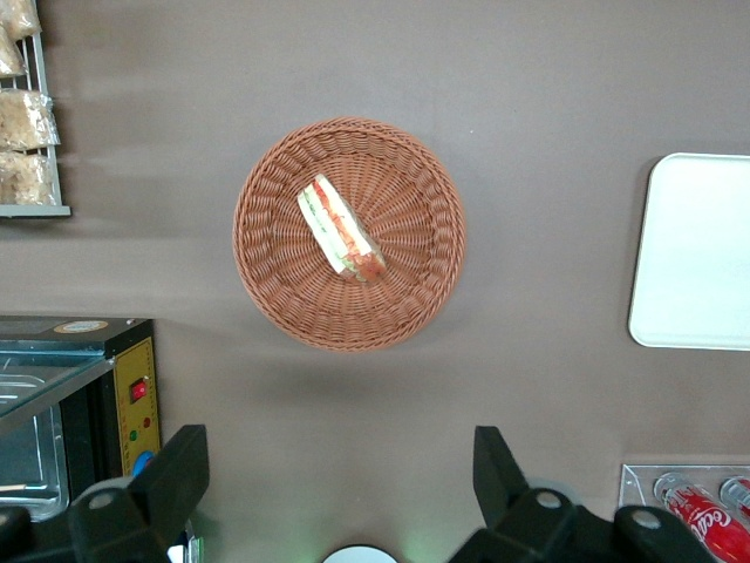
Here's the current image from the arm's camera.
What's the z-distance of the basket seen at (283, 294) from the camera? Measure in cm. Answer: 61.4 centimetres
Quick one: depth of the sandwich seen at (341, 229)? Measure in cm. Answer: 51.8 centimetres
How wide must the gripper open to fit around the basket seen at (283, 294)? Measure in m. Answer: 0.293 metres
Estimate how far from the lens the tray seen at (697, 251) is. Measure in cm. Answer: 62.2 centimetres
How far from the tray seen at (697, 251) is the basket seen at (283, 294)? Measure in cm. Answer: 57.2 centimetres
